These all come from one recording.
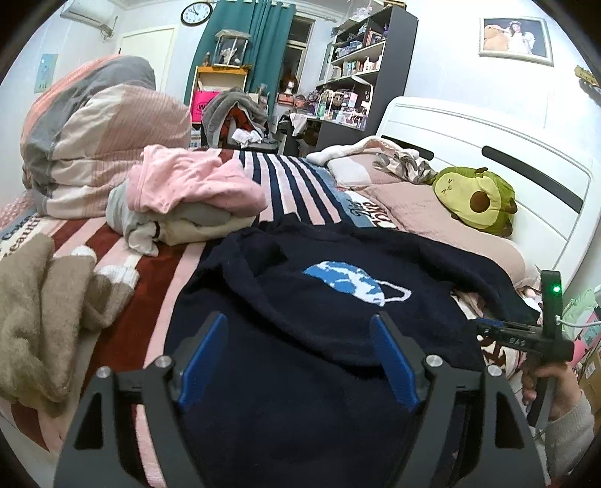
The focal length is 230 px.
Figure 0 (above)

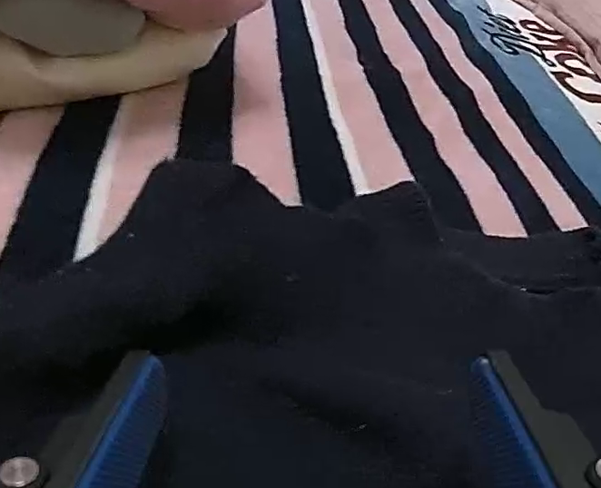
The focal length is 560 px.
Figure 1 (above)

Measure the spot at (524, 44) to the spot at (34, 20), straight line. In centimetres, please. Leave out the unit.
54.4

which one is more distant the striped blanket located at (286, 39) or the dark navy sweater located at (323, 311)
striped blanket

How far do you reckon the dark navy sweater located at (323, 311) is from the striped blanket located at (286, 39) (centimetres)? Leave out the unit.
32.3

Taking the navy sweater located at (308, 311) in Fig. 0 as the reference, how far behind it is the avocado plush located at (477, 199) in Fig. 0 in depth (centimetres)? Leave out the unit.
31.0

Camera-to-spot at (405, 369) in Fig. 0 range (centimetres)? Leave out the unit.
7.0

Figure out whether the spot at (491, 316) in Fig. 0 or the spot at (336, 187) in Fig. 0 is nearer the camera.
spot at (491, 316) in Fig. 0

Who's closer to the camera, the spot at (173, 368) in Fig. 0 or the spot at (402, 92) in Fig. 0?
spot at (173, 368) in Fig. 0

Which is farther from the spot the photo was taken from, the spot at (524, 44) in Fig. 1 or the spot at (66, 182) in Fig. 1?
spot at (524, 44) in Fig. 1

